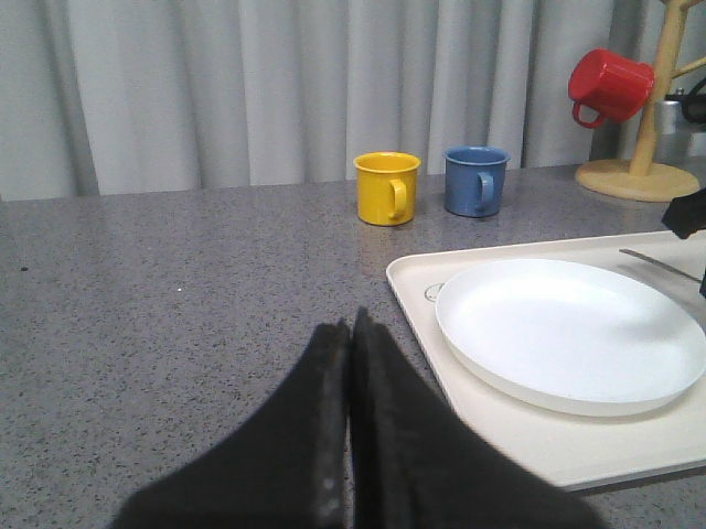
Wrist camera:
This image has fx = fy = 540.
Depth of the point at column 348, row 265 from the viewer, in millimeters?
about 538 mm
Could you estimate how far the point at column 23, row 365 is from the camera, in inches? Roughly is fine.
about 16 in
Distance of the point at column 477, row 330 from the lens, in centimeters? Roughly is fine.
about 43 cm
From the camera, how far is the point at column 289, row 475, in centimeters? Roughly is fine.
about 6 cm
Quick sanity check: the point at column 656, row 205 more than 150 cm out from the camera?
no
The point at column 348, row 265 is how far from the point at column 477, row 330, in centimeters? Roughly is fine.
about 16 cm
